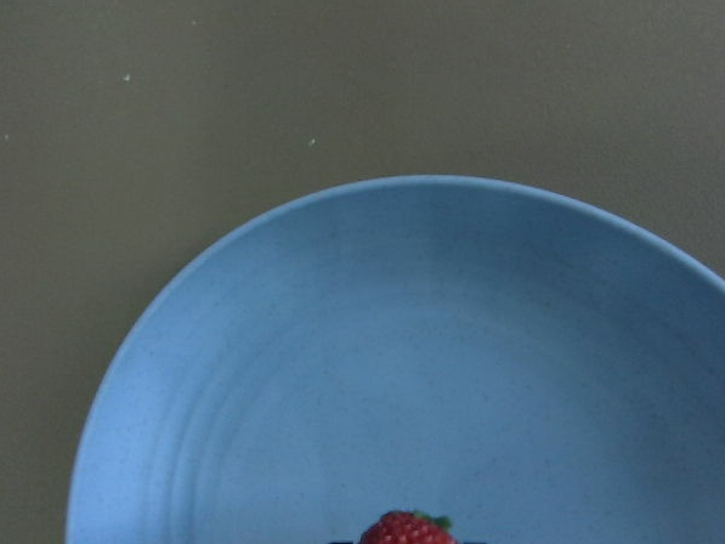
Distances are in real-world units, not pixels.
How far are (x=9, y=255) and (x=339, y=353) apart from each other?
154 millimetres

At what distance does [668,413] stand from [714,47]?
0.338ft

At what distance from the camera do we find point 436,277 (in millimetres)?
171

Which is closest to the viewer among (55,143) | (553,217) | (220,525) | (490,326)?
(553,217)

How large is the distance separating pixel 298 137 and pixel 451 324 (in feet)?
0.275

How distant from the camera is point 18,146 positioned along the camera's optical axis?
236mm

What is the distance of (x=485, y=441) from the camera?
169mm

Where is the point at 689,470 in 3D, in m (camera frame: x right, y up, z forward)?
(0.088, -0.053, 0.151)

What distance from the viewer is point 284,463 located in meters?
0.187

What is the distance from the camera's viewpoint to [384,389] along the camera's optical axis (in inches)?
7.05

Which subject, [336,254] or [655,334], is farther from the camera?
[336,254]

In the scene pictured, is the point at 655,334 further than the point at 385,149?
No

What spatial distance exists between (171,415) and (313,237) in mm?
78

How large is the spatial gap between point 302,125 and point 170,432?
11.4 cm

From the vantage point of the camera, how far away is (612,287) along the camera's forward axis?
0.150 metres

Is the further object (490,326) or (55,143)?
(55,143)

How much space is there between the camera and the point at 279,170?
19.8cm

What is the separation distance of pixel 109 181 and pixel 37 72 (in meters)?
0.064

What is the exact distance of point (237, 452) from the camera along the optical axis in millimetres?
190

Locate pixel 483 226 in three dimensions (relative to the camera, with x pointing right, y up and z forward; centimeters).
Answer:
(3.4, 1.3, 15.8)

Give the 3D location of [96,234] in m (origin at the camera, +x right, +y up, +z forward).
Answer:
(-0.105, 0.015, 0.221)

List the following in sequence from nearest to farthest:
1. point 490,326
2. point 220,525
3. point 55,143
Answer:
1. point 490,326
2. point 220,525
3. point 55,143

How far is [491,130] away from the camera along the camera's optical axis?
176 mm
